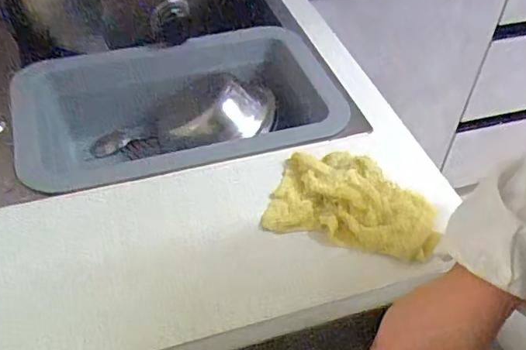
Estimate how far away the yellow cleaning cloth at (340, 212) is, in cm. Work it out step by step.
Opposite edges: (269, 197), (441, 234)
Real size ≈ 17.1 cm
Apparent size = √((441 − 269)² + (234 − 197)²) = 176 px
Focal length ≈ 520 px
Distance = focal length × real size / apparent size = 520 × 17.1 / 176 = 50.5 cm
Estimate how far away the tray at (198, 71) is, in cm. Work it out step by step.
Opposite edges: (12, 135), (334, 83)
Real size ≈ 42.0 cm
Apparent size = √((334 − 12)² + (135 − 83)²) = 326 px
Distance = focal length × real size / apparent size = 520 × 42.0 / 326 = 67.0 cm
